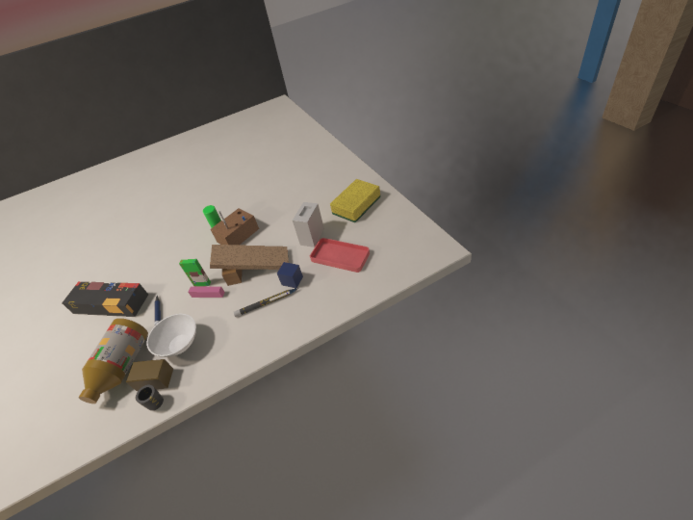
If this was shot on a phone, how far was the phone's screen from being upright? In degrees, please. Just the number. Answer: 46
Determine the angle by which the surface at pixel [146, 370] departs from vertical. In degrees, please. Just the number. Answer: 90
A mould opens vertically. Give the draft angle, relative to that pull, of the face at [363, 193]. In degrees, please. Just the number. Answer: 89
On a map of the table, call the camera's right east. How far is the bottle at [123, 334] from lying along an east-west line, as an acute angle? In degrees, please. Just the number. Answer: 81
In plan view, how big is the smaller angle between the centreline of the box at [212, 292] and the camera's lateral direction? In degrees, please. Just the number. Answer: 7
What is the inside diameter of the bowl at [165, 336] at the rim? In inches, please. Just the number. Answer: 4
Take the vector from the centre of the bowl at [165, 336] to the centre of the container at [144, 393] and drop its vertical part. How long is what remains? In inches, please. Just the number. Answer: 5
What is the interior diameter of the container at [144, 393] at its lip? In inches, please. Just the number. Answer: 1
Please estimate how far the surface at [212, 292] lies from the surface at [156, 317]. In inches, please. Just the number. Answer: 5
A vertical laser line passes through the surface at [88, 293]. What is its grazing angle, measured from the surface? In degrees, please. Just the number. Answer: 90
